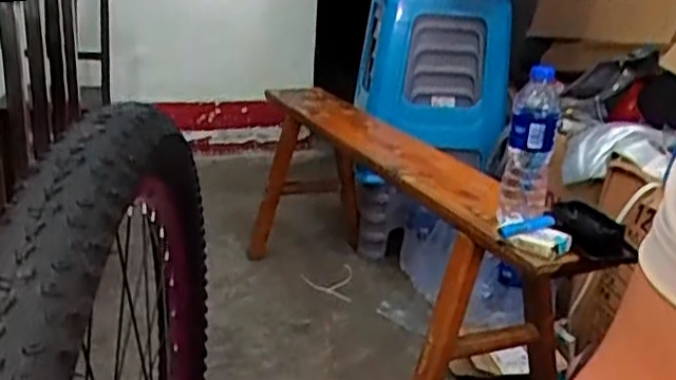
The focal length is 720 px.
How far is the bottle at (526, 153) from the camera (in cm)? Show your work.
Endpoints: (543, 65), (520, 218)
Real span ≈ 21.9 cm
Span in the image = √((543 − 520)² + (218 − 65)²) = 155 px
Depth = focal length × real span / span in the image = 720 × 21.9 / 155 = 101.7 cm
